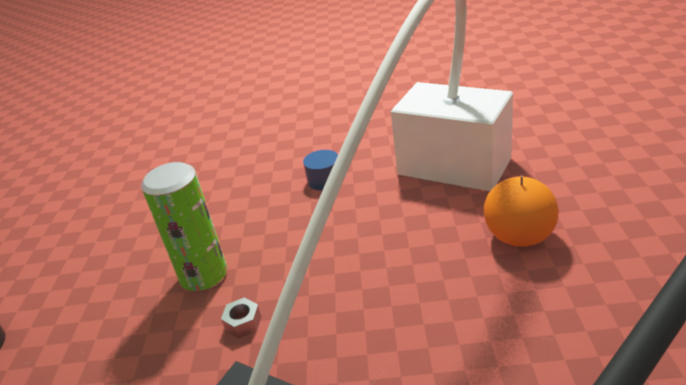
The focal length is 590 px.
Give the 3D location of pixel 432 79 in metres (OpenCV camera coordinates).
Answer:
(0.144, -0.184, 0.953)

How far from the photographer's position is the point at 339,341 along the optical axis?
537 mm

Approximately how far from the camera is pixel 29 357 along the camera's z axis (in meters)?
0.57

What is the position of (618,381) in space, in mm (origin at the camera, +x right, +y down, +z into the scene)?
(163, 112, 355)

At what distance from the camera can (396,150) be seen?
0.72 m

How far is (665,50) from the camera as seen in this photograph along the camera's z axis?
36.14 inches

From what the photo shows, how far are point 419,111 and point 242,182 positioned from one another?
258 mm

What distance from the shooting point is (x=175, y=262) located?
1.948 ft

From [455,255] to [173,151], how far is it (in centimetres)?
47.4

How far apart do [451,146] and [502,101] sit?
7.6 centimetres

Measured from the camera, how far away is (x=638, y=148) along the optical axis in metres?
0.72

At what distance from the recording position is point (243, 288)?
2.007 ft

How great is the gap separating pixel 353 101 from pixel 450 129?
295 millimetres

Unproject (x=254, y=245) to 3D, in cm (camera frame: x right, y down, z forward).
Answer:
(-10.1, 6.0, 66.7)

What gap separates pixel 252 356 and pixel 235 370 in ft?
0.25

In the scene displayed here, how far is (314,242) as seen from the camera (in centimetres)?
44.5

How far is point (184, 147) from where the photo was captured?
88.3 cm

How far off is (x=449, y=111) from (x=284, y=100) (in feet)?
1.24
